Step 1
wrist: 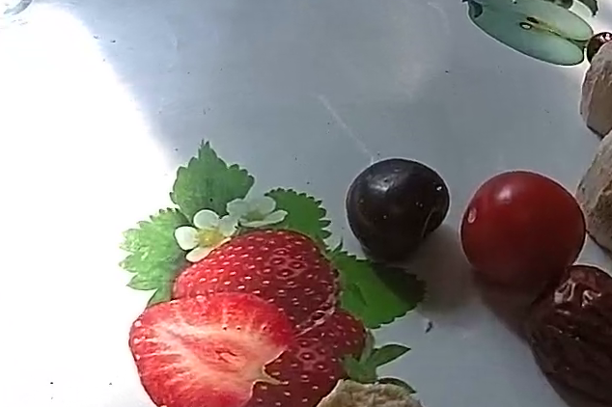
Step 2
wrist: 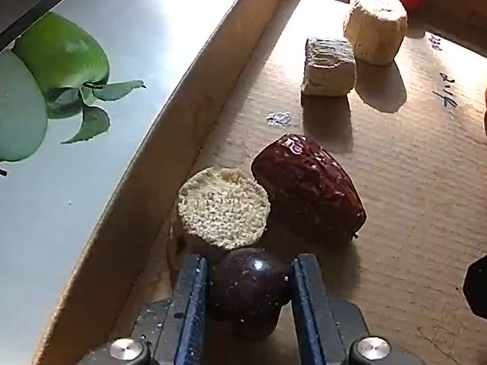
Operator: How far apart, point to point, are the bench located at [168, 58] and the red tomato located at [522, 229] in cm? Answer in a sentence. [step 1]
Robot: The distance separating the bench located at [168, 58] and the red tomato located at [522, 229] is roughly 14.2 cm.
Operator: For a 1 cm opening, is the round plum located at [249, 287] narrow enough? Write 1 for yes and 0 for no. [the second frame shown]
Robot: 0
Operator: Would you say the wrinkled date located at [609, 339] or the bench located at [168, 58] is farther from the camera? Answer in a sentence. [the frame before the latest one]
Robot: Out of the wrinkled date located at [609, 339] and the bench located at [168, 58], the one further from the camera is the bench.
